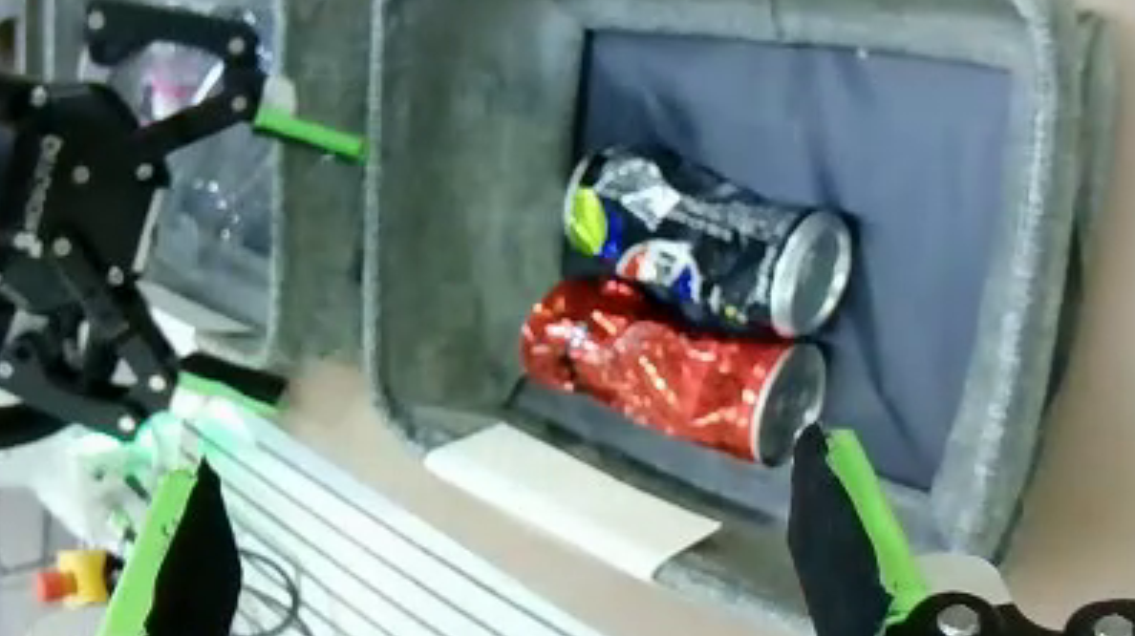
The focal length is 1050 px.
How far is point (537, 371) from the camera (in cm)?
47.1
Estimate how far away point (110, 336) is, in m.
0.337
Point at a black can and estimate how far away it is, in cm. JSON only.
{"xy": [743, 262], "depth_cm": 39.5}
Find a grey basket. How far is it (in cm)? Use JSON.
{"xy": [477, 32], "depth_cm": 48.4}
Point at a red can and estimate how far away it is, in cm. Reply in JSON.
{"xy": [738, 396], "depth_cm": 38.9}
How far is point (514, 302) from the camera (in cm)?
51.7
